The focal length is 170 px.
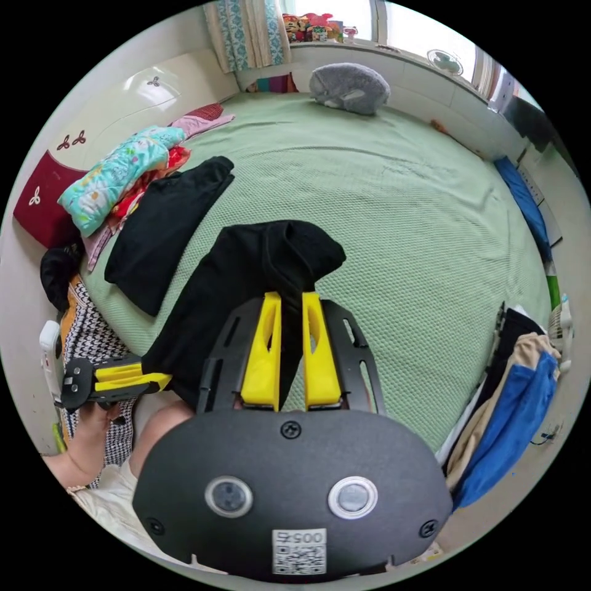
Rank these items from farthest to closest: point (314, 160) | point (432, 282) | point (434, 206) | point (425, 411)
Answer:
point (314, 160) → point (434, 206) → point (432, 282) → point (425, 411)

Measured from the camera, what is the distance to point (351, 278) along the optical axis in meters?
0.277

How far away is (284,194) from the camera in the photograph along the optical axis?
0.334 meters

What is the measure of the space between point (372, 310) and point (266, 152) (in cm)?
51.8

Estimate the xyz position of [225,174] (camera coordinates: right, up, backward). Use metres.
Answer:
(-0.178, 0.309, -0.334)

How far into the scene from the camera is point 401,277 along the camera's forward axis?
268mm

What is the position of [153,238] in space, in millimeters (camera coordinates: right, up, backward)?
(-338, 145, -303)

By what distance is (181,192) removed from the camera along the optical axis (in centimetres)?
33.9

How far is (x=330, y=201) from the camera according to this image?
0.320 meters

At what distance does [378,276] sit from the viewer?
0.273m

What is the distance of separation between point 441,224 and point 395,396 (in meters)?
0.377

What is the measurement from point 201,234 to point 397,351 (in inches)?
17.30

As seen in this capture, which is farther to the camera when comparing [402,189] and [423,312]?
[402,189]

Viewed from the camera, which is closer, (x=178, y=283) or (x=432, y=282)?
(x=432, y=282)

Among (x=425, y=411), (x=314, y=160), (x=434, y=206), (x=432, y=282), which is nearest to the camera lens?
(x=425, y=411)

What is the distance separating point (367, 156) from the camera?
1.224 ft

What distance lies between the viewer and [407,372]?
227 mm

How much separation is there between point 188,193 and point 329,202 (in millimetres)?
347

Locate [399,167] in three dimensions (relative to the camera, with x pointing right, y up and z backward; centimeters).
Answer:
(29.8, 38.6, -35.8)

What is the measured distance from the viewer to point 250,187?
0.349m

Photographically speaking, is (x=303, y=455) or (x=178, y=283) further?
(x=178, y=283)

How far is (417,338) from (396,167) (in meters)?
0.468
